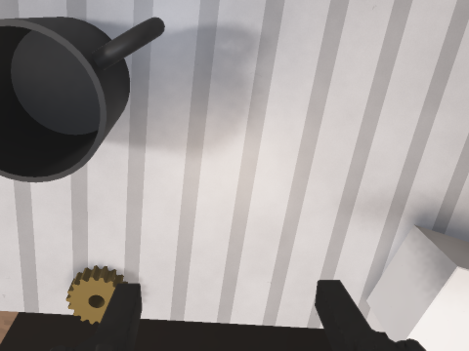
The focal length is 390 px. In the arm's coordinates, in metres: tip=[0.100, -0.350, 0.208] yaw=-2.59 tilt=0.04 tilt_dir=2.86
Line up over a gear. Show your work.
Gear: at (92, 287)
Spot straight below the gripper: (213, 173)
Error right in the image ≈ -0.096 m
Error up in the image ≈ -0.089 m
Image right, in the arm's axes = (cos(yaw), sin(yaw)) = (cos(-2.59), sin(-2.59)) = (-0.852, -0.524)
Image up, in the arm's axes = (-sin(yaw), cos(yaw)) = (0.524, -0.852)
Move = error right * image right + error up * image up = -0.096 * (-0.852, -0.524) + (-0.089) * (0.524, -0.852) = (0.035, 0.126) m
New position = tip + move = (0.100, -0.350) + (0.035, 0.126) = (0.135, -0.224) m
Distance to move = sqrt(0.035^2 + 0.126^2) = 0.131 m
Lined up to begin with (within 0.02 m)? 0.131 >= 0.02, so no
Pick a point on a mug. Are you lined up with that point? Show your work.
Mug: at (36, 92)
Spot straight below the gripper: (213, 173)
Error right in the image ≈ -0.117 m
Error up in the image ≈ 0.062 m
Image right, in the arm's axes = (cos(yaw), sin(yaw)) = (cos(-2.59), sin(-2.59)) = (-0.852, -0.524)
Image up, in the arm's axes = (-sin(yaw), cos(yaw)) = (0.524, -0.852)
Move = error right * image right + error up * image up = -0.117 * (-0.852, -0.524) + 0.062 * (0.524, -0.852) = (0.132, 0.008) m
New position = tip + move = (0.100, -0.350) + (0.132, 0.008) = (0.232, -0.342) m
Distance to move = sqrt(0.132^2 + 0.008^2) = 0.132 m
Lined up (within 0.02 m)? 0.132 >= 0.02, so no
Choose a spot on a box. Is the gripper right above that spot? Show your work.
Box: at (449, 294)
Spot straight below the gripper: (213, 173)
Error right in the image ≈ 0.162 m
Error up in the image ≈ -0.072 m
Image right, in the arm's axes = (cos(yaw), sin(yaw)) = (cos(-2.59), sin(-2.59)) = (-0.852, -0.524)
Image up, in the arm's axes = (-sin(yaw), cos(yaw)) = (0.524, -0.852)
Move = error right * image right + error up * image up = 0.162 * (-0.852, -0.524) + (-0.072) * (0.524, -0.852) = (-0.176, -0.024) m
New position = tip + move = (0.100, -0.350) + (-0.176, -0.024) = (-0.076, -0.374) m
Distance to move = sqrt((-0.176)^2 + (-0.024)^2) = 0.178 m
Lined up (within 0.02 m)? 0.178 >= 0.02, so no
